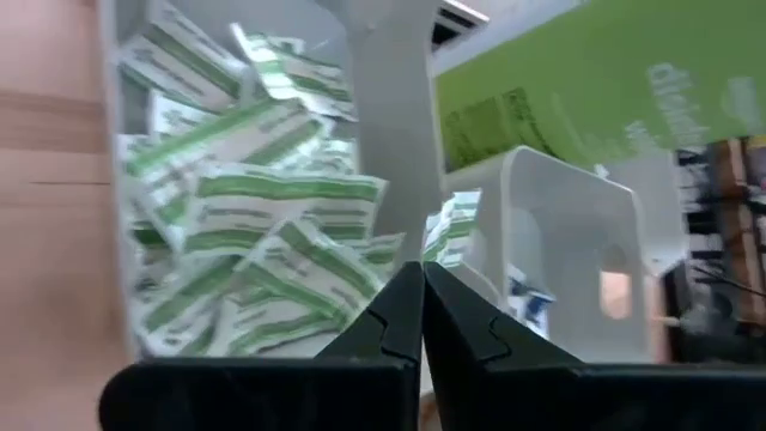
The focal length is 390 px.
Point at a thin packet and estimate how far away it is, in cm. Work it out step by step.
Pixel: (259, 132)
Endpoints: (146, 213), (286, 101)
Size in the image = sqrt((286 - 146)^2 + (213 - 101)^2) = 179 px
Real size: about 6.9 cm
Distance from the camera = focal length * real size / size in the image = 390 * 6.9 / 179 = 15.0 cm
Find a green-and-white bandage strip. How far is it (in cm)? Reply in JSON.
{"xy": [248, 196], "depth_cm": 13.4}
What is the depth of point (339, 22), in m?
0.22
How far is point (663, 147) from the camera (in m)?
0.19
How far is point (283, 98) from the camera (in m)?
0.15
